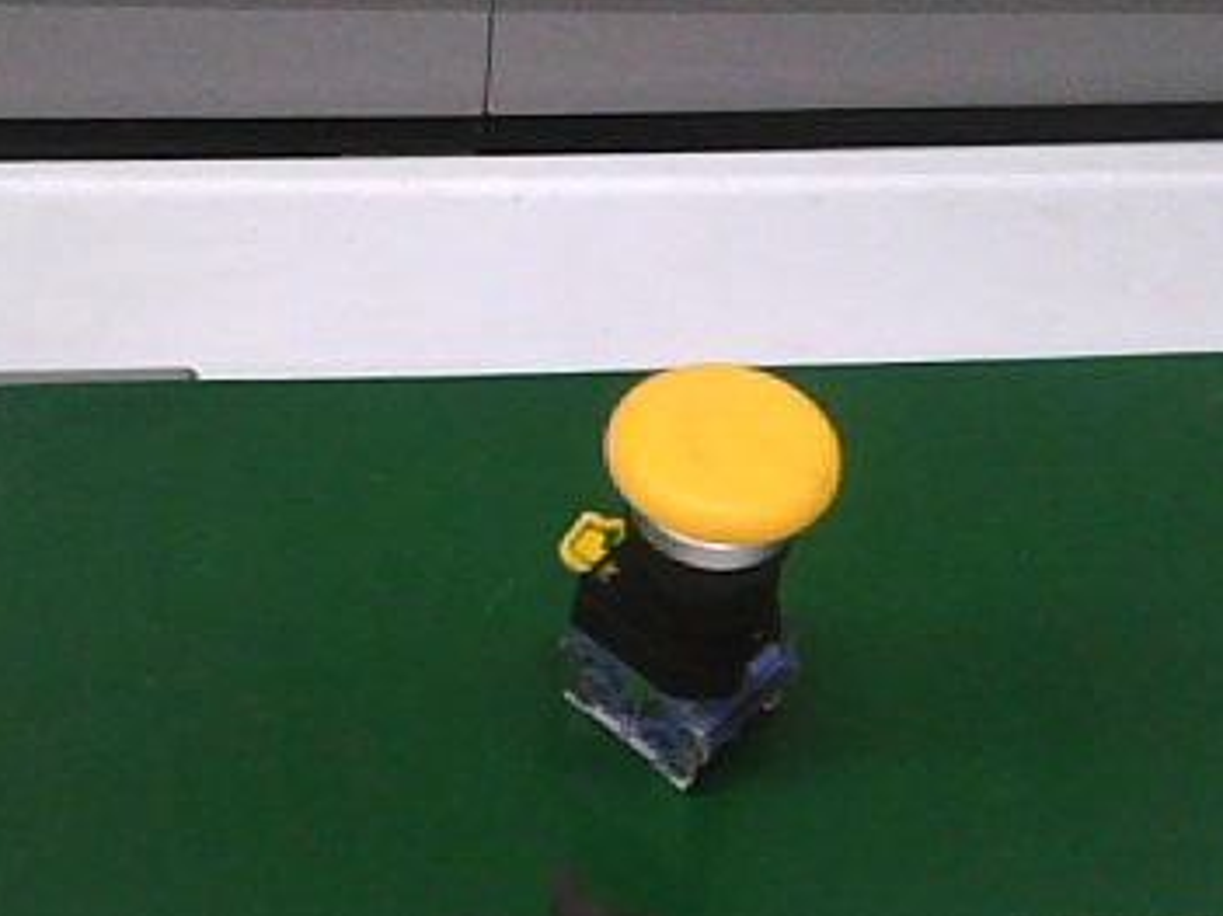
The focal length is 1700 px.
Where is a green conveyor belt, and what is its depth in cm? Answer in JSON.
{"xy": [168, 708], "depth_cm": 32.5}
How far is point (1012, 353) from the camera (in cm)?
50.4
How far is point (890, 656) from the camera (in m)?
0.345
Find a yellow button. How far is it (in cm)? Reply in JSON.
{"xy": [719, 447], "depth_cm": 27.4}
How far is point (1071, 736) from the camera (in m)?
0.336
